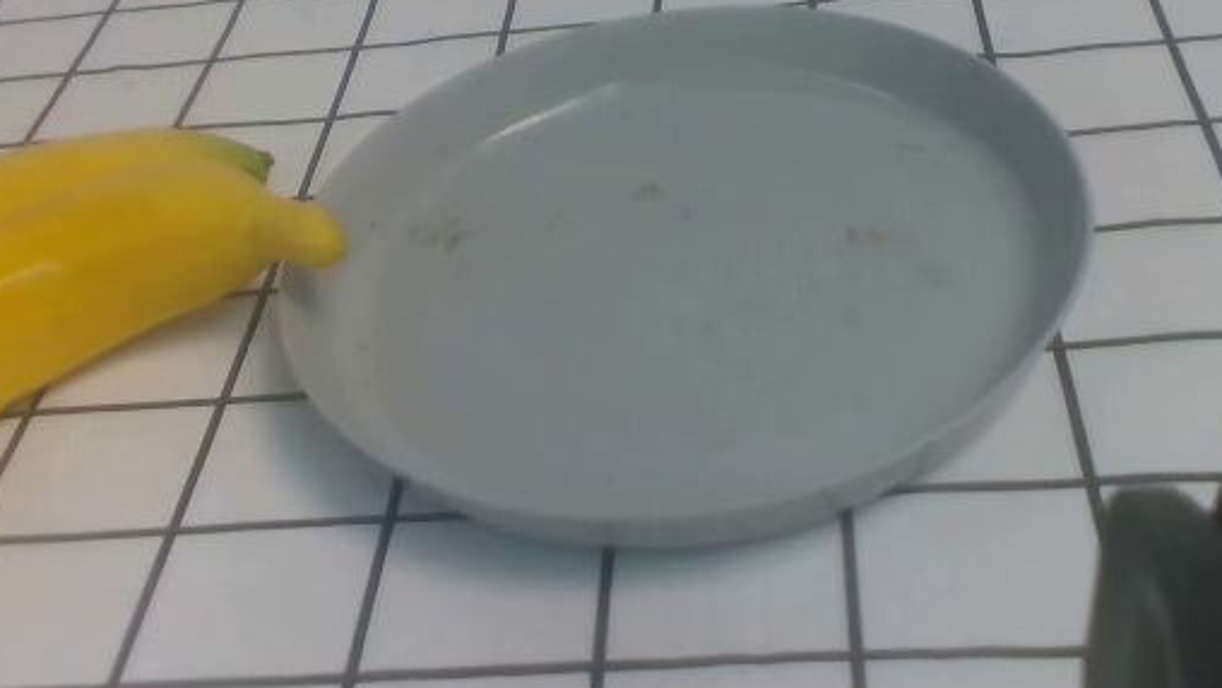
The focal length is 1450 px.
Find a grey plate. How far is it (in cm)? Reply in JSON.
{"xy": [684, 263], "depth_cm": 35.9}
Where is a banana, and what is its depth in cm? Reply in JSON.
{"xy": [58, 287], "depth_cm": 34.3}
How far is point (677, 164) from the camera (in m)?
0.390
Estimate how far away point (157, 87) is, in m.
0.473
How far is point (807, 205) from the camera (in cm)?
36.8
